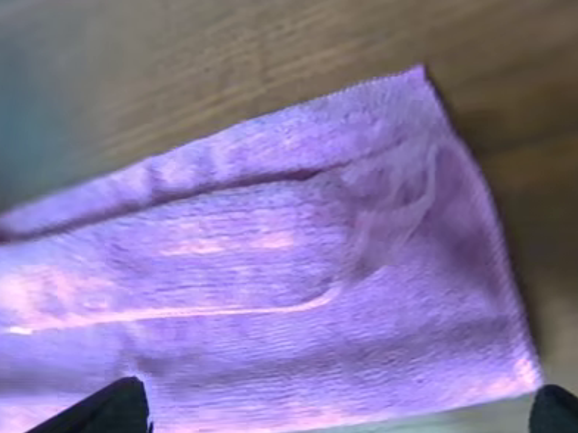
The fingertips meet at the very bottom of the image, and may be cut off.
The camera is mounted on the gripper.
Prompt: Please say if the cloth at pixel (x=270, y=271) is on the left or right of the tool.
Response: left

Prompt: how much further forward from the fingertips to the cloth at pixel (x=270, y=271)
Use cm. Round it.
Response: 10

